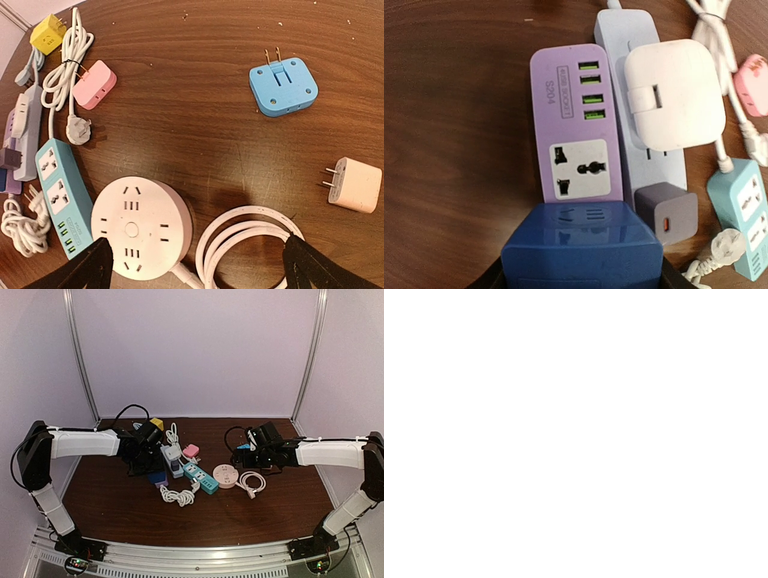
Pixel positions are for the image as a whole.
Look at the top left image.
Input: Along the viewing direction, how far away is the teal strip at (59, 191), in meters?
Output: about 0.202 m
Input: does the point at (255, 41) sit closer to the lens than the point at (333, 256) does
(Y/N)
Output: N
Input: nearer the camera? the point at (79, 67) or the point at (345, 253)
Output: the point at (345, 253)
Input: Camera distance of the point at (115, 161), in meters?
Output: about 0.226 m
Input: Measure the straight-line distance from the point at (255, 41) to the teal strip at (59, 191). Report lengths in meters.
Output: about 0.300 m
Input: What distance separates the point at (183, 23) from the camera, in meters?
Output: about 0.262 m
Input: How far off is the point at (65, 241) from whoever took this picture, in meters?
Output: about 0.183 m
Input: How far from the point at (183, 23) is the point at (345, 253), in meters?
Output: about 0.347 m
